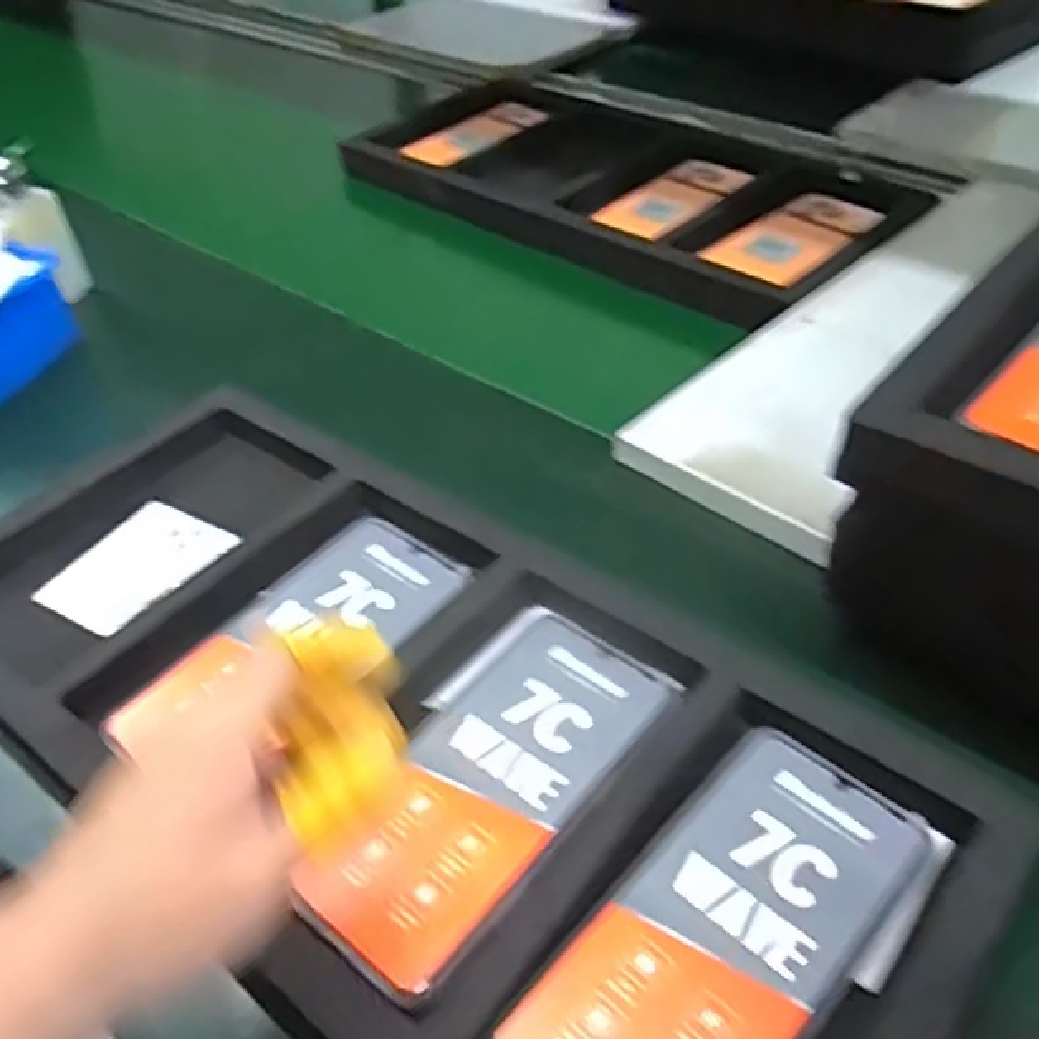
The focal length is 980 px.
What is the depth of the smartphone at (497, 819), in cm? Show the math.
Edge pixels: (602, 642), (342, 949)
Actual size across the line of sight ≈ 16.1 cm
Size in the image = √((602 − 342)² + (949 − 642)²) = 402 px
Depth = focal length × actual size ÷ size in the image = 980 × 16.1 ÷ 402 = 39.2 cm
